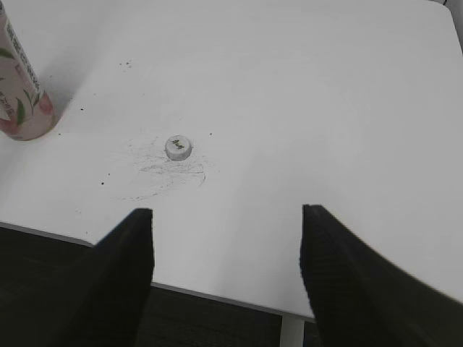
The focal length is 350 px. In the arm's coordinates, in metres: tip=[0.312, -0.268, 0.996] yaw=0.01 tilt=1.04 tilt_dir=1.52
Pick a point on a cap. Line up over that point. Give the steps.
Cap: pixel (178, 147)
Where the gripper would land: (200, 341)
Gap right in the picture ≈ -0.034 m
Gap up in the picture ≈ 0.203 m
Picture right, in the arm's axes = (cos(yaw), sin(yaw)) = (cos(0.01), sin(0.01)) = (1.000, 0.010)
Picture up, in the arm's axes = (-sin(yaw), cos(yaw)) = (-0.010, 1.000)
Move = gap right * picture right + gap up * picture up = -0.034 * (1.000, 0.010) + 0.203 * (-0.010, 1.000) = (-0.036, 0.203) m
Target = tip + move = (0.312, -0.268) + (-0.036, 0.203) = (0.276, -0.065) m
Distance to move = sqrt((-0.036)^2 + 0.203^2) = 0.206 m
Lined up already (within 0.02 m)? 0.206 >= 0.02, so no
